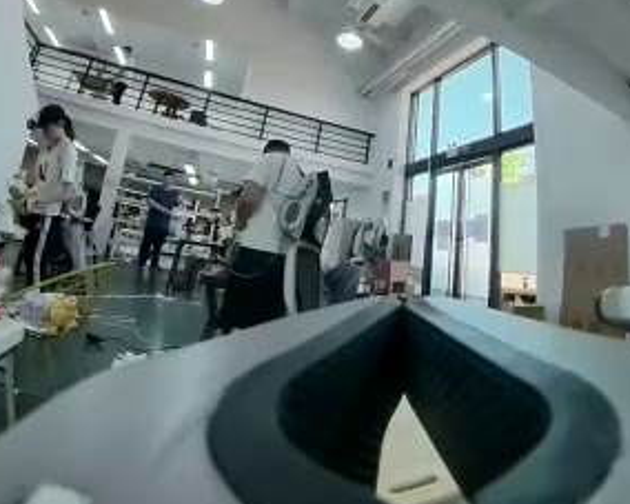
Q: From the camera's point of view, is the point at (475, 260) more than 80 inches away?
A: yes
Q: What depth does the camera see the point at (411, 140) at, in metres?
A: ~6.189 metres
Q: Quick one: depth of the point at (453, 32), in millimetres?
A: ~4153 millimetres
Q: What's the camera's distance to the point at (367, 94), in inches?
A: ~274.3 inches
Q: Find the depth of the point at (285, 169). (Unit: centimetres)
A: ~187.3 centimetres
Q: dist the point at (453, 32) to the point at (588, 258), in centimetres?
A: ~399.5 centimetres
